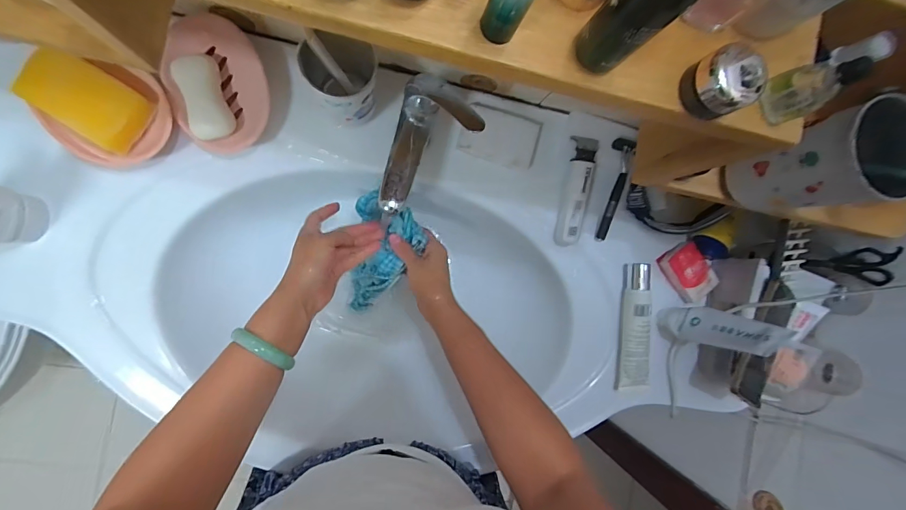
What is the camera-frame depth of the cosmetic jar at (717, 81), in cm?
21.7
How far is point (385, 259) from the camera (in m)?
0.505
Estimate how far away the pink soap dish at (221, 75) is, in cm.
46.0
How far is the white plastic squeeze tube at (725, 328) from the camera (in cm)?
50.1
